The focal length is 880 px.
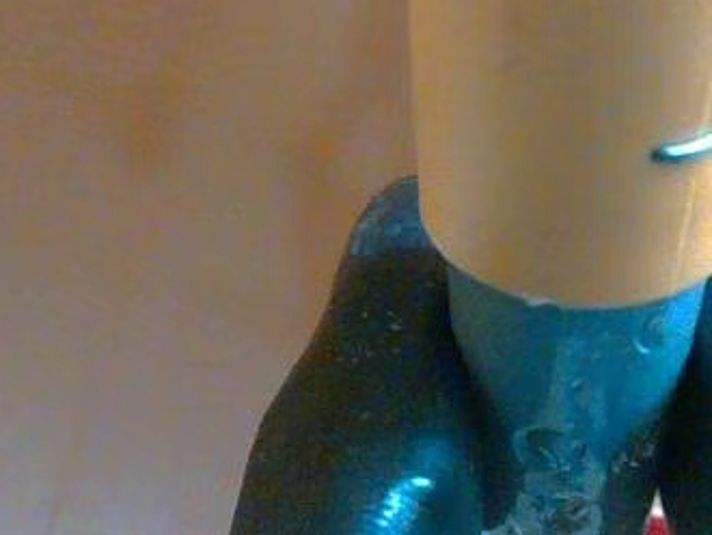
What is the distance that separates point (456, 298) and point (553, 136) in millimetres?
16

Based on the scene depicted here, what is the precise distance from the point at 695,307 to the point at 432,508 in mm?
25

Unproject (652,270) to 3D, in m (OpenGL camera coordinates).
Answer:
(0.020, 0.000, -0.059)

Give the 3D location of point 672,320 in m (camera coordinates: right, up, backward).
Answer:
(0.023, -0.004, -0.063)

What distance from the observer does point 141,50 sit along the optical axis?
45.0cm

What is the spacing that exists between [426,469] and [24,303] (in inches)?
23.13

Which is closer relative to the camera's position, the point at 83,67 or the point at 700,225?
the point at 700,225

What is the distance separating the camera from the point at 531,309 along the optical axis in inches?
2.44

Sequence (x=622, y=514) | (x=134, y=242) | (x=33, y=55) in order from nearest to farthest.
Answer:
(x=622, y=514) → (x=33, y=55) → (x=134, y=242)

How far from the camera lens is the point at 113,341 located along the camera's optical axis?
647 millimetres

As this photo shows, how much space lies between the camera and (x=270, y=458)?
65 mm

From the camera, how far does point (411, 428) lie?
64 mm

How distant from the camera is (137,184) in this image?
52.5 cm

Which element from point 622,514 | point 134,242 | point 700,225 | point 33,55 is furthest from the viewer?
point 134,242

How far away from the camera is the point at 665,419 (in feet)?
0.236

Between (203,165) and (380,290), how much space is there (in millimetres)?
455

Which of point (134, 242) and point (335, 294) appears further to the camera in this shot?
point (134, 242)

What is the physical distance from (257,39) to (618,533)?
0.397m

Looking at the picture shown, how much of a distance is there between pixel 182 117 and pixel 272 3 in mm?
92

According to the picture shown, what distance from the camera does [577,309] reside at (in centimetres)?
6.1

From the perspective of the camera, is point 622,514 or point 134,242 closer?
point 622,514

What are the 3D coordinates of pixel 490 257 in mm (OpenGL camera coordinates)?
(9, 1, -61)

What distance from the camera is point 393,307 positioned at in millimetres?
70
